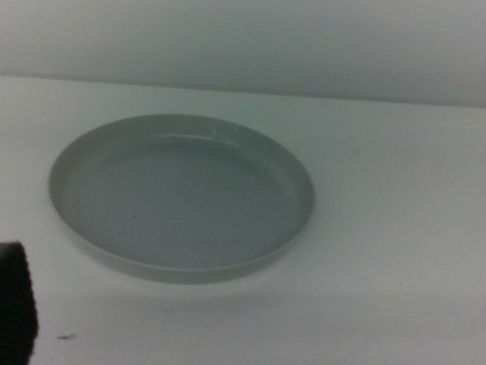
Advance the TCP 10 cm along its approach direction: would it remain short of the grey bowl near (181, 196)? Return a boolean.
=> True
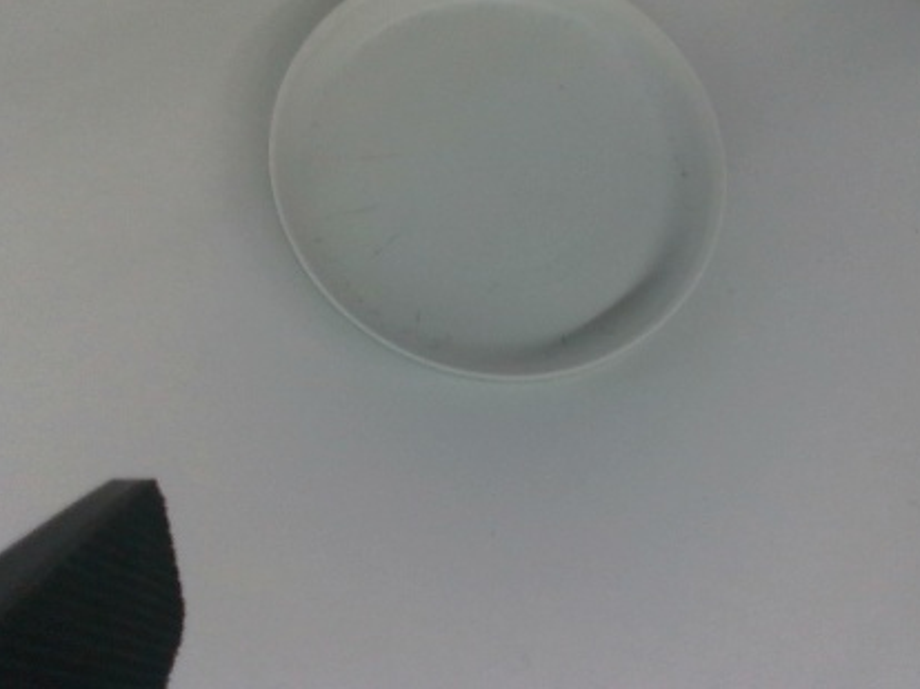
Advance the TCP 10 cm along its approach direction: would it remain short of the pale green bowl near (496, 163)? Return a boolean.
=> True
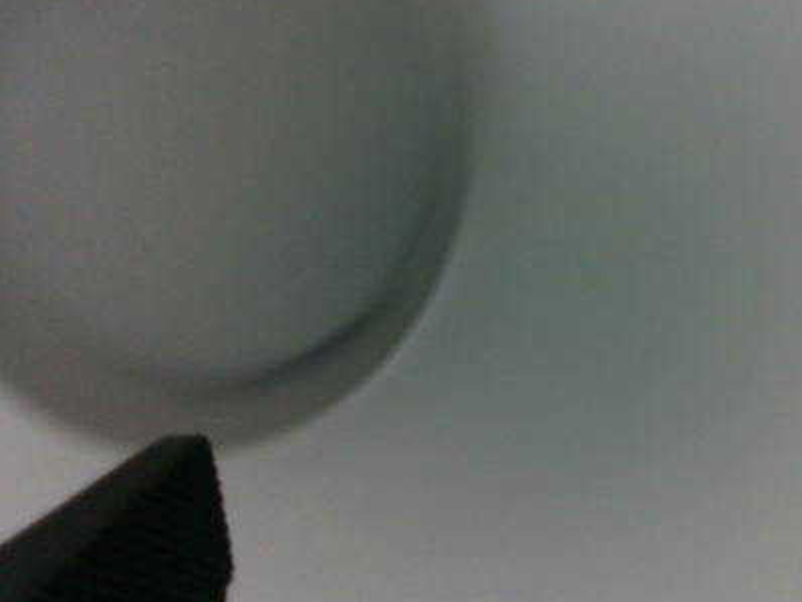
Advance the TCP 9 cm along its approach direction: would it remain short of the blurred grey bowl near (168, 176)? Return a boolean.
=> True
